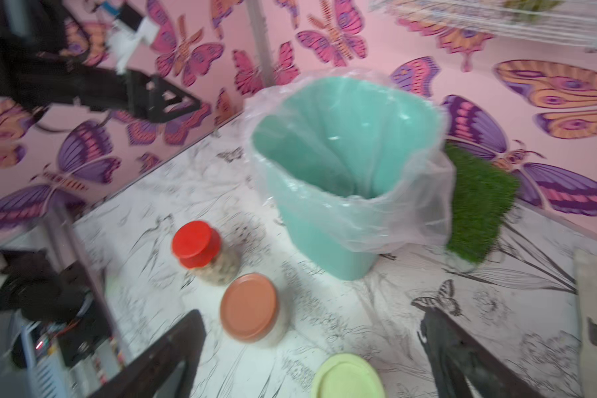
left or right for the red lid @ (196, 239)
left
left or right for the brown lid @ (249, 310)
left
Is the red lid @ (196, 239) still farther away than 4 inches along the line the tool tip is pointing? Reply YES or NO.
YES
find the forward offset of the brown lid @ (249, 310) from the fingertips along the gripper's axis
149 millimeters
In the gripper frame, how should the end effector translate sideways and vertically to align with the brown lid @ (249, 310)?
91 millimeters to the left; 185 millimeters down
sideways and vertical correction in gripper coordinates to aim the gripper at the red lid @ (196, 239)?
191 millimeters to the left; 133 millimeters down
